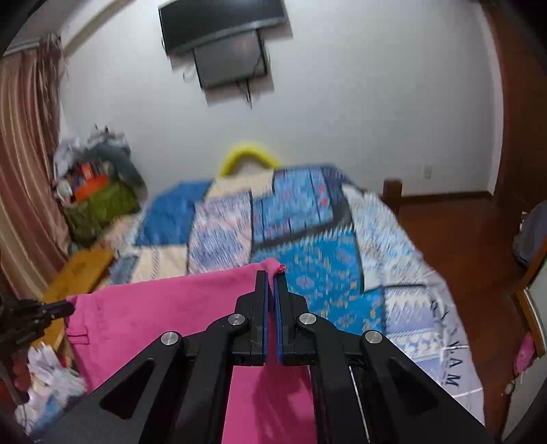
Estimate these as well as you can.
Of pixel (x=358, y=269) and pixel (x=197, y=238), the one sitting further away is pixel (x=197, y=238).
Of the pair pixel (x=399, y=134) and pixel (x=210, y=335), the one farther out is pixel (x=399, y=134).
In camera coordinates, pixel (x=266, y=62) has a depth of 93.9 cm.
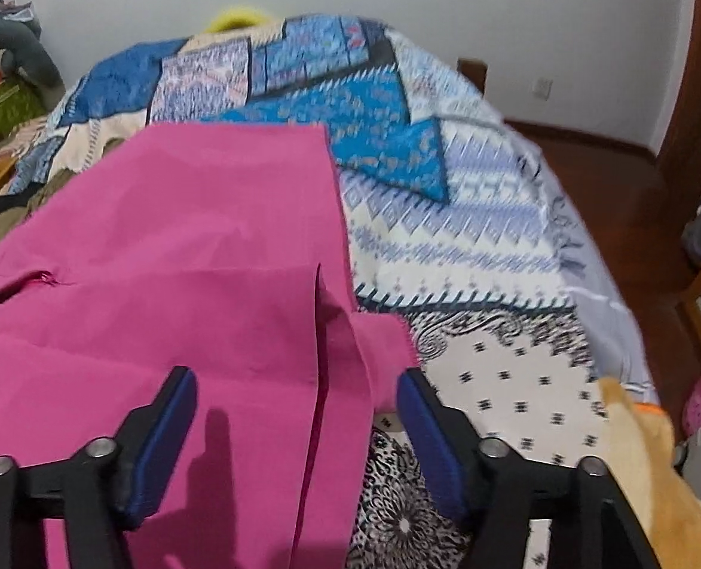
Of the pink pants located at (x=186, y=259) and pixel (x=131, y=405), the one sitting further away is the pink pants located at (x=186, y=259).
Of the pair pixel (x=488, y=480) and pixel (x=255, y=482), the one farther out is pixel (x=255, y=482).
In camera coordinates, pixel (x=311, y=474) has a depth of 12.4 cm.
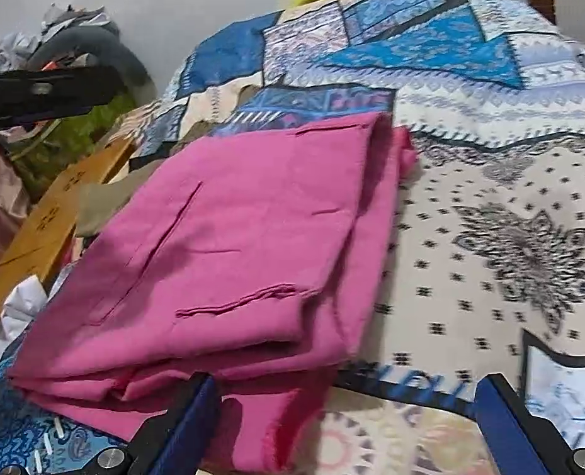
Of the patchwork bedspread located at (x=545, y=216) and pixel (x=480, y=117), the one sitting further away is pixel (x=480, y=117).
Of the pair pixel (x=114, y=244) and pixel (x=258, y=11), the one farther out is pixel (x=258, y=11).
In camera coordinates, pixel (x=351, y=458) has a depth of 11.2 cm.
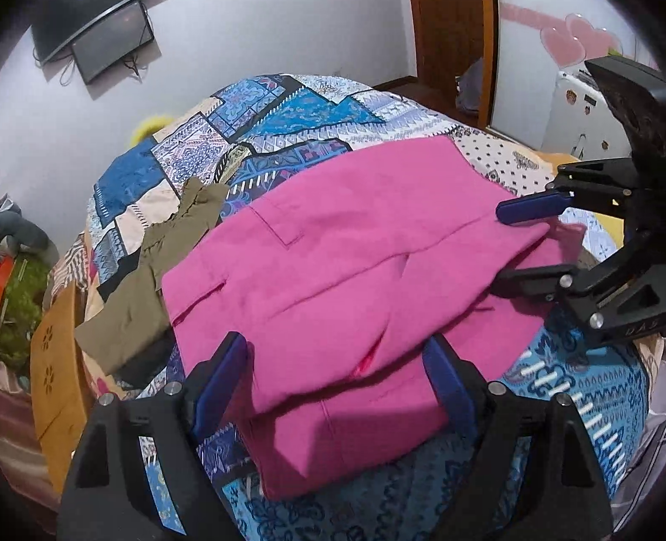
Of the pink pants located at (x=334, y=264) and the bed located at (x=291, y=108), the one sitting further away is the bed.
Of the pair pixel (x=223, y=214) and pixel (x=454, y=125), the one farther out is pixel (x=454, y=125).
In camera coordinates, pixel (x=472, y=416) has a depth of 6.1 cm.
